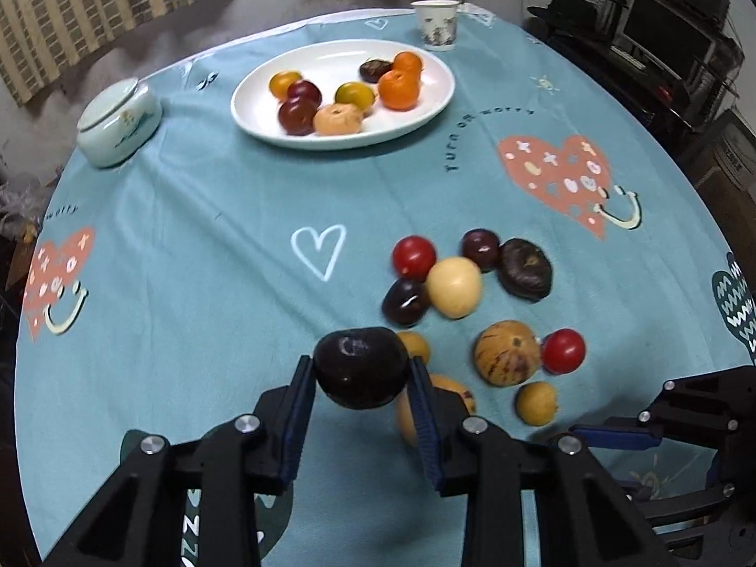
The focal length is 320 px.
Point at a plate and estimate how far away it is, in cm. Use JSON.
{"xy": [255, 111], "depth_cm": 31.8}
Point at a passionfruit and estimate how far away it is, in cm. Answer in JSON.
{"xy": [361, 375], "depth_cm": 10.6}
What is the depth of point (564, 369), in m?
0.175
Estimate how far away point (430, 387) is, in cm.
9.6
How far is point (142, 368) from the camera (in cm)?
20.2
